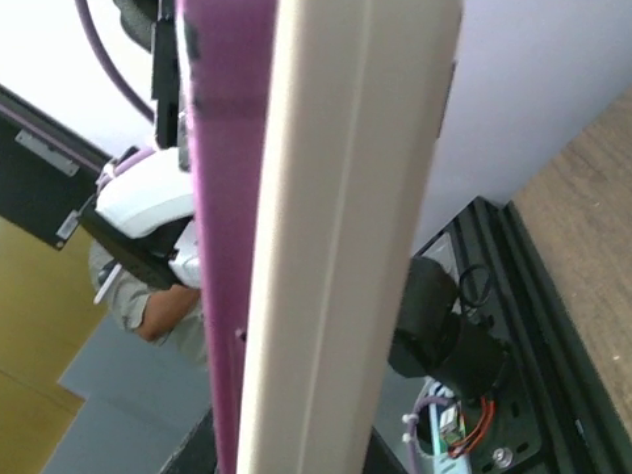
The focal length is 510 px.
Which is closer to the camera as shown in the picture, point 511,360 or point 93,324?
point 511,360

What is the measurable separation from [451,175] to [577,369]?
36.1 centimetres

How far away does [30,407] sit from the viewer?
10.240ft

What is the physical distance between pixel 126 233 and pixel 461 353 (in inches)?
12.65

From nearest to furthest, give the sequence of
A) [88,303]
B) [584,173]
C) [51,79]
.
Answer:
[584,173], [51,79], [88,303]

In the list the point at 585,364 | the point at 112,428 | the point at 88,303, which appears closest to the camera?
the point at 585,364

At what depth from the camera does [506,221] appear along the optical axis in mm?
639

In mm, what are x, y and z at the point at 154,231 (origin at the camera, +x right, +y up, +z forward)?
(-155, 5, 481)

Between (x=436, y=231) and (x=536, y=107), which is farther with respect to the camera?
(x=436, y=231)

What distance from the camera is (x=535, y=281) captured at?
519mm

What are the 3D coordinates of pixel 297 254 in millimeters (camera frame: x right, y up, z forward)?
(-2, -1, 44)

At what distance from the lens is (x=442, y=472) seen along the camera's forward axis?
18.41 inches

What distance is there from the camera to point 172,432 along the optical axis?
3.344m

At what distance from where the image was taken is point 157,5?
9.41 inches

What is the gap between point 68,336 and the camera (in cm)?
333.7

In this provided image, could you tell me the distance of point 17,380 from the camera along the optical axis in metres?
3.163

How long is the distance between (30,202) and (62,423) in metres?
2.834

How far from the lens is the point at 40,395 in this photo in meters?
3.187

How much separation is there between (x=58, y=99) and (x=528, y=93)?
65.0 cm

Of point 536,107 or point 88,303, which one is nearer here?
point 536,107

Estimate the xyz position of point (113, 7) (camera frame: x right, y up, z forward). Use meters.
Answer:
(-0.260, 0.297, 0.635)

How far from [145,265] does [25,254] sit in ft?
11.211

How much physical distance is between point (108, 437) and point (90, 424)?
0.145 m
